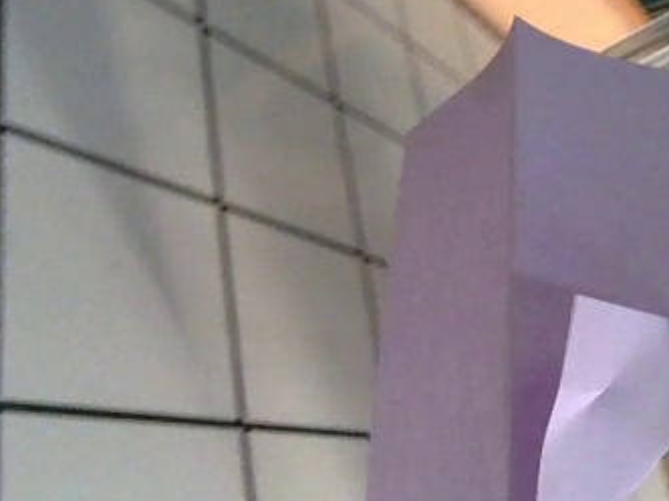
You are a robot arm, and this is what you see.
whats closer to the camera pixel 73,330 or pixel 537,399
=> pixel 537,399
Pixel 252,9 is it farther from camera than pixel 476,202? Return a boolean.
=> true
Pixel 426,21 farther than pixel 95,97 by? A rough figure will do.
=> around 12 inches
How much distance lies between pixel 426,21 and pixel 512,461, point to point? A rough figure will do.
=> around 19 inches
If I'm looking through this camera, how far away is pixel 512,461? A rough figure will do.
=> around 9 inches
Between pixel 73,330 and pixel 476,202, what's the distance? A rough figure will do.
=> around 6 inches
